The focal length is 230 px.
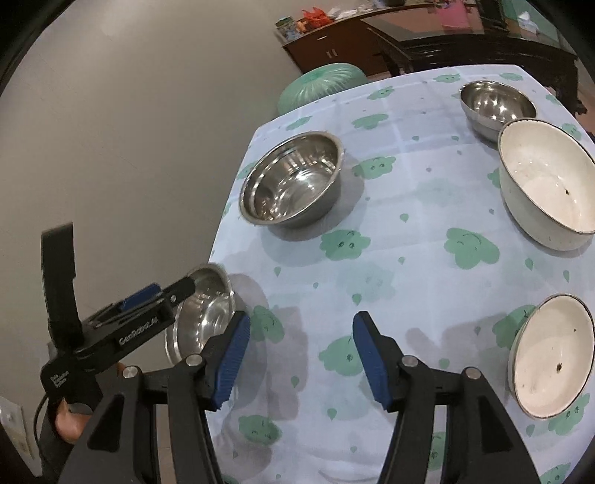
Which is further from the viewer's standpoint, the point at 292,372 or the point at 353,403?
the point at 292,372

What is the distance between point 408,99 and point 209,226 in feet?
2.29

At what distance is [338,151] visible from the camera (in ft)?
0.89

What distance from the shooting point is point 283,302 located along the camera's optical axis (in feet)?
0.96

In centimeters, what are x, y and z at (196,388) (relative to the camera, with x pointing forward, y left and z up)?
(6.4, 3.6, -4.6)

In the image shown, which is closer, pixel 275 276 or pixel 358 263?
pixel 358 263

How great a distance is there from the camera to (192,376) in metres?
0.07

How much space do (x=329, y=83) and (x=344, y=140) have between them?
2.666ft

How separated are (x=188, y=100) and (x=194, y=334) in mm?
869

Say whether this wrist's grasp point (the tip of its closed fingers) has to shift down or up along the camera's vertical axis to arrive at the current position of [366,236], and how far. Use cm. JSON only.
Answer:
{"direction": "up", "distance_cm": 6.0}

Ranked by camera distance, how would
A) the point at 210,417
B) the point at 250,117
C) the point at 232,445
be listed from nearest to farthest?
the point at 232,445 → the point at 210,417 → the point at 250,117

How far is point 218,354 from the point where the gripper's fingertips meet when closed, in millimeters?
59

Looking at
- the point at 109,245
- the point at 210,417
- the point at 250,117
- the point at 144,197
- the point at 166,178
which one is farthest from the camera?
the point at 250,117

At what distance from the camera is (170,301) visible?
0.17 m

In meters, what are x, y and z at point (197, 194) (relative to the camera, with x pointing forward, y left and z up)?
(0.709, 0.350, 0.208)

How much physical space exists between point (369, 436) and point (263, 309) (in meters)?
0.21

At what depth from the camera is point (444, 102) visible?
0.906ft

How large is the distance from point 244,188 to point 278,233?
0.303ft

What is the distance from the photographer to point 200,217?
71.3 centimetres

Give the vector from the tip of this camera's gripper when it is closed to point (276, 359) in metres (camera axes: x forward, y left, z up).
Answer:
(0.132, 0.031, -0.091)

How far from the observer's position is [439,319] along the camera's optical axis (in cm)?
18.5

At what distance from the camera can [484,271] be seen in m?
0.17

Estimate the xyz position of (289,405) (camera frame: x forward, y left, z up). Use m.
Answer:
(0.225, 0.013, -0.174)

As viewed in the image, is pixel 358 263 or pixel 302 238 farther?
pixel 302 238

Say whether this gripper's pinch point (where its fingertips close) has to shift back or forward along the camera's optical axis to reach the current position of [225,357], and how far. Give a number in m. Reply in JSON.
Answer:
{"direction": "back", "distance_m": 0.049}

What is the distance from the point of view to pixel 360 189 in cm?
29.9

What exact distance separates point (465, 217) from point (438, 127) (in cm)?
17.2
